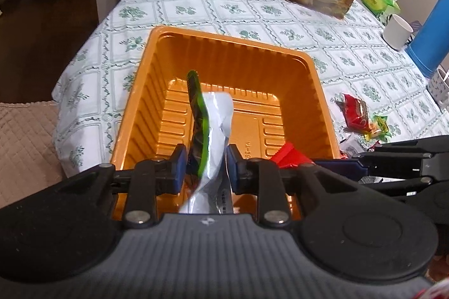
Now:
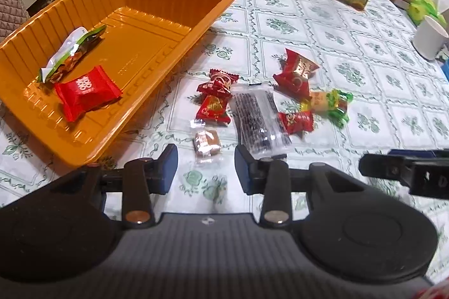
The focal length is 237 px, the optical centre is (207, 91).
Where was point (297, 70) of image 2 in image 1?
[361, 114]
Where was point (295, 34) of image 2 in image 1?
[328, 69]
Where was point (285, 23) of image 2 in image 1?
[315, 59]
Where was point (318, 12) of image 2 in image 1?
[323, 35]
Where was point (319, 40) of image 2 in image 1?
[342, 69]
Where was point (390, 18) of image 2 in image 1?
[359, 17]
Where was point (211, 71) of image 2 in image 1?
hidden
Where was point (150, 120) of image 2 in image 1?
hidden
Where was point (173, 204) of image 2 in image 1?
hidden
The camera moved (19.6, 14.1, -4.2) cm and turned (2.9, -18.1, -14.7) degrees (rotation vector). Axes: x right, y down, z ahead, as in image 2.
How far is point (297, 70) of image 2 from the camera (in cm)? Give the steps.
Match in image 1: (361, 114)
Lens distortion: too large to triangulate
Estimated depth ≈ 25.6 cm
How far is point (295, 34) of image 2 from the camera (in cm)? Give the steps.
Match in image 1: (328, 69)
Lens distortion: too large to triangulate
Estimated depth ≈ 35.0 cm
